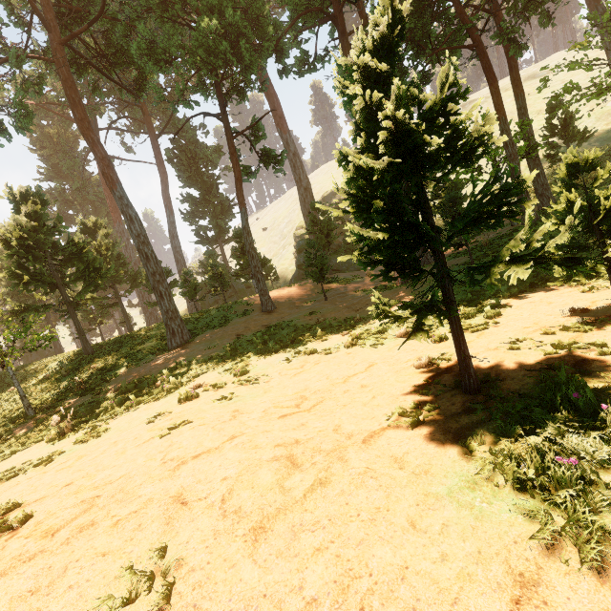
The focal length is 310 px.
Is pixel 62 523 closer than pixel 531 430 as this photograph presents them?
No

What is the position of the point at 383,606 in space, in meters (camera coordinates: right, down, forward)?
(0.61, 2.35, 2.38)

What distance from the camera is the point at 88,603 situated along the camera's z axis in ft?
9.39

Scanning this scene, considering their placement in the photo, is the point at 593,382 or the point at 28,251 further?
the point at 28,251

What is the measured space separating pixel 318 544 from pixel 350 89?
5.56m

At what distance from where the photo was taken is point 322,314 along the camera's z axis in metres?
16.0

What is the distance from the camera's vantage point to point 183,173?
1478 inches

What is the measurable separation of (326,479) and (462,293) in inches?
463

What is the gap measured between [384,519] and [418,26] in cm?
2281

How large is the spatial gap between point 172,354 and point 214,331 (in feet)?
8.38

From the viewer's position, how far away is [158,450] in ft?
18.7

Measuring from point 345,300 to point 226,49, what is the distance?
13071 mm

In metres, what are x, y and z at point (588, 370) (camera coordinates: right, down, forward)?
(4.38, 1.01, 4.72)

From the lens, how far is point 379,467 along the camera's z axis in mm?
3951

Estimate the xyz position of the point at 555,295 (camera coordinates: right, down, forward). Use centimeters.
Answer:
(787, -32, 962)

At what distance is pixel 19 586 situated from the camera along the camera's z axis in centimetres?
321

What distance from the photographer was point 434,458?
388cm

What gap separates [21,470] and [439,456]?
9.91 meters

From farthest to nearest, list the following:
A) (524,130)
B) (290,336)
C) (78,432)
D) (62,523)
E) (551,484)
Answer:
(524,130) > (290,336) > (78,432) > (62,523) > (551,484)

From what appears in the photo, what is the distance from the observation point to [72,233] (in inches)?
1918

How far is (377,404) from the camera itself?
5.87 meters

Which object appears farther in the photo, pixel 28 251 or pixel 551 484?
pixel 28 251

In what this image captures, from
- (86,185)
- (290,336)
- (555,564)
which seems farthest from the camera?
(86,185)
